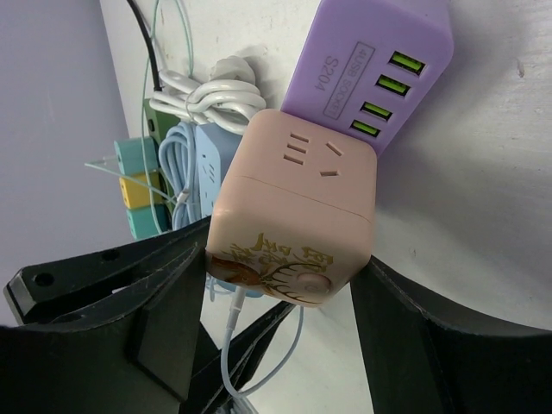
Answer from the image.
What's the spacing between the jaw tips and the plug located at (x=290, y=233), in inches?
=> 1.5in
